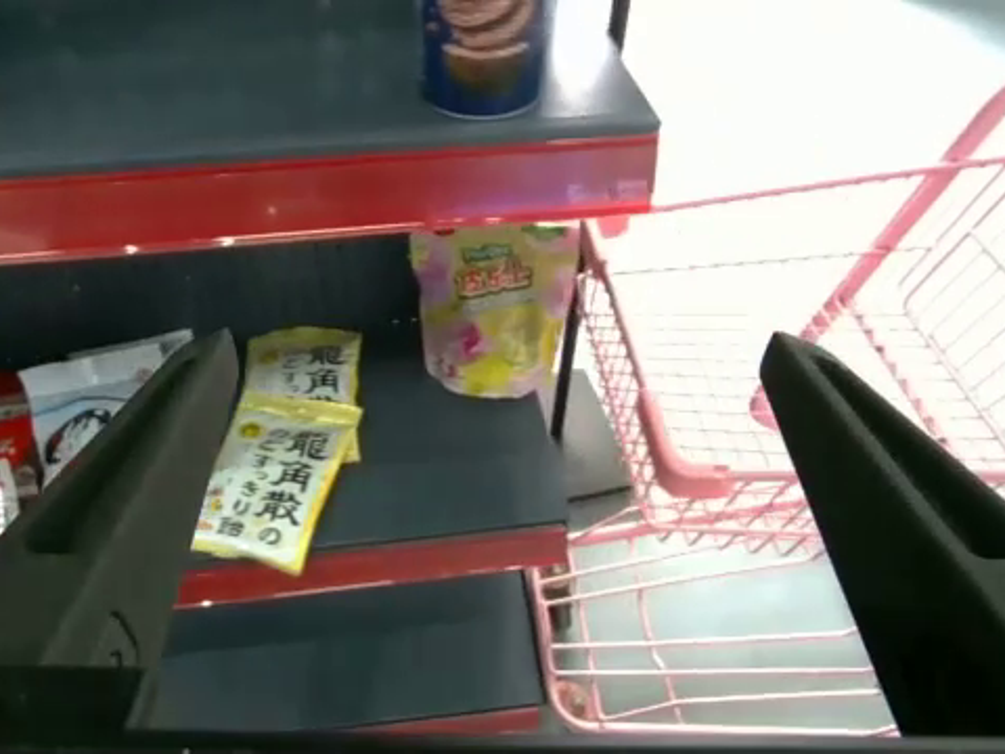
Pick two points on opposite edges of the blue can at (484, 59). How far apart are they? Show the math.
True size: about 6.0 cm
Edges: (423, 59), (543, 59)
Apparent size = 543 - 423 = 120 px
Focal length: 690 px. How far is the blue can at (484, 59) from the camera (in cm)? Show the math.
Depth = focal length * true size / apparent size = 690 * 6.0 / 120 = 34.5 cm
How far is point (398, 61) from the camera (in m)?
0.408
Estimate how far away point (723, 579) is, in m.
1.092
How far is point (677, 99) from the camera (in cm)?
222.2
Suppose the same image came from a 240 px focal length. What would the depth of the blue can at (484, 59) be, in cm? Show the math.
Depth = focal length * true size / apparent size = 240 * 6.0 / 120 = 12.0 cm
